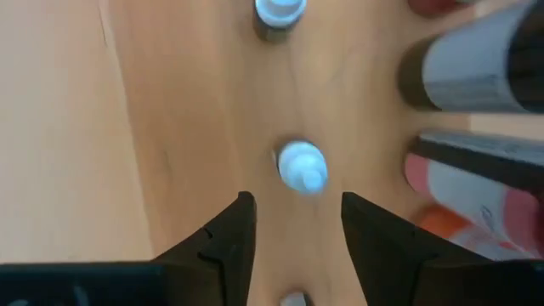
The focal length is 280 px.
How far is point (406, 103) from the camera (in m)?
0.13
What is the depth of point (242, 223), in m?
0.08
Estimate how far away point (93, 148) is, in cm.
12.6
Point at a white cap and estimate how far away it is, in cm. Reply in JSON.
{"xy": [301, 158], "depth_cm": 11.1}
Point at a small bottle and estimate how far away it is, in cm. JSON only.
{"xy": [278, 13], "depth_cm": 9.2}
